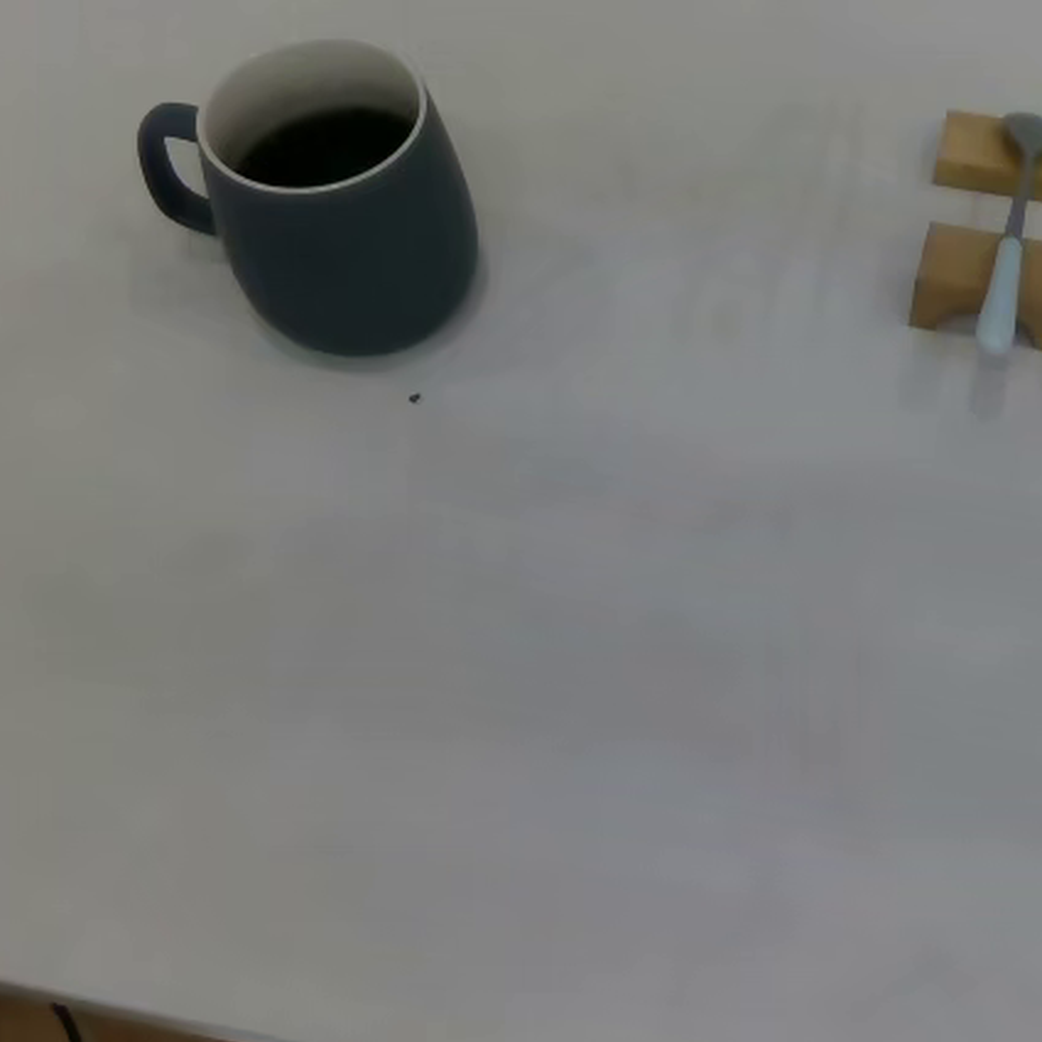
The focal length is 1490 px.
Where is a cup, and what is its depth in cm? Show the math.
Location: (339, 209)
Edge pixels: (227, 254), (450, 142)
Apparent size = sqrt((450 - 227)**2 + (254 - 142)**2) = 250 px
Real size ~ 9.1 cm
Distance from the camera = focal length * real size / apparent size = 1490 * 9.1 / 250 = 54.2 cm
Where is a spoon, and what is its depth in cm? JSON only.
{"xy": [1030, 133], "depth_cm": 62.2}
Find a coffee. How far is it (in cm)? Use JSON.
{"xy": [334, 145], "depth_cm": 56.9}
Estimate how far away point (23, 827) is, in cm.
48.7
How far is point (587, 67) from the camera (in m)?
0.660
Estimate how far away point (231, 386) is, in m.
0.574
